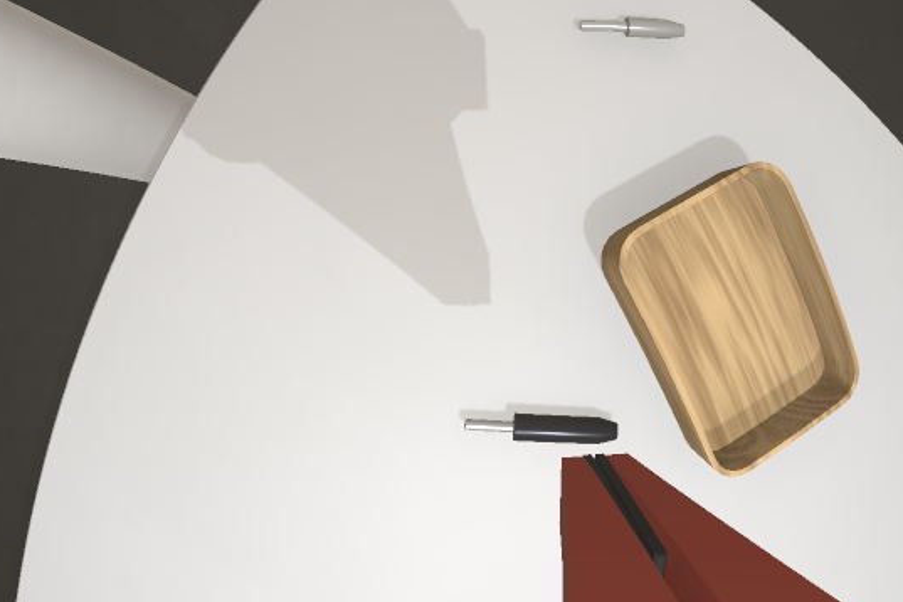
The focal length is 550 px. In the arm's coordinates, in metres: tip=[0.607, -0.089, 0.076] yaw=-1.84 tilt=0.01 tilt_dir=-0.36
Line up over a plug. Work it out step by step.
Plug: pixel (550, 427)
Where the gripper would land: (541, 391)
Offset right in the picture ≈ 0.002 m
Offset up in the picture ≈ -0.011 m
Picture right, in the arm's axes = (cos(yaw), sin(yaw)) = (cos(-1.84), sin(-1.84)) = (-0.266, -0.964)
Picture up, in the arm's axes = (-sin(yaw), cos(yaw)) = (0.964, -0.266)
Move = offset right × picture right + offset up × picture up = 0.002 × (-0.266, -0.964) + (-0.011) × (0.964, -0.266) = (-0.011, 0.001) m
New position = tip + move = (0.607, -0.089) + (-0.011, 0.001) = (0.596, -0.088) m
Length of the move = √((-0.011)² + 0.001²) = 0.011 m
Already lined up (within 0.02 m)? 0.011 < 0.02, so yes
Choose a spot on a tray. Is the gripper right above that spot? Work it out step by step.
Tray: pixel (735, 315)
Where the gripper would land: (541, 391)
Offset right in the picture ≈ 0.076 m
Offset up in the picture ≈ 0.027 m
Picture right, in the arm's axes = (cos(yaw), sin(yaw)) = (cos(-1.84), sin(-1.84)) = (-0.266, -0.964)
Picture up, in the arm's axes = (-sin(yaw), cos(yaw)) = (0.964, -0.266)
Move = offset right × picture right + offset up × picture up = 0.076 × (-0.266, -0.964) + 0.027 × (0.964, -0.266) = (0.006, -0.080) m
New position = tip + move = (0.607, -0.089) + (0.006, -0.080) = (0.613, -0.169) m
Length of the move = √(0.006² + (-0.080)²) = 0.080 m
Lined up (within 0.02 m)? 0.080 ≥ 0.02, so no
